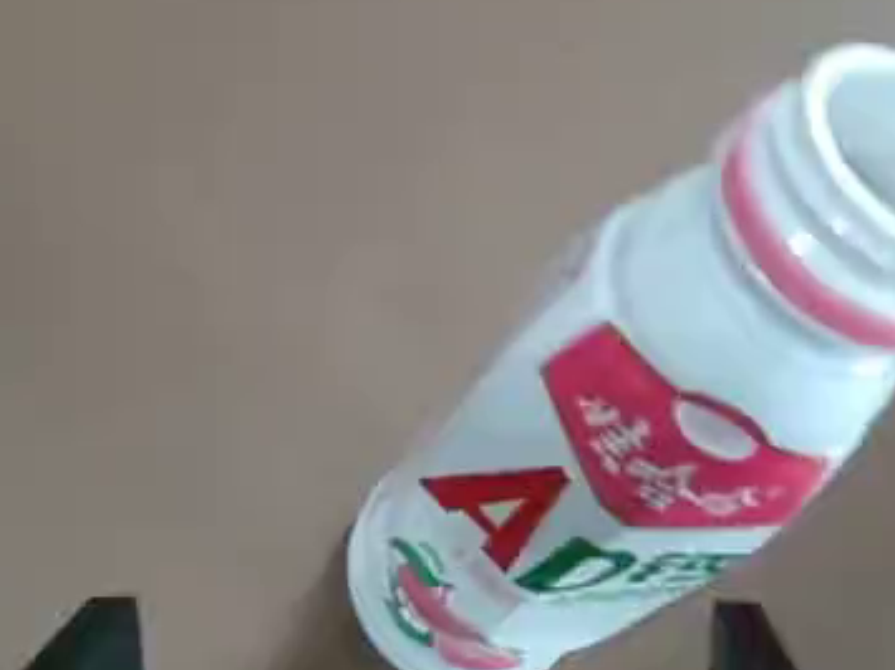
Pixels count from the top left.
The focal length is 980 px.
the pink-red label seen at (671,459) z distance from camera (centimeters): 15.3
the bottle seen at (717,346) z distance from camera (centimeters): 14.2
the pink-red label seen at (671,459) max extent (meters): 0.045
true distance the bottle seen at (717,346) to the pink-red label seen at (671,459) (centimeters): 2.2
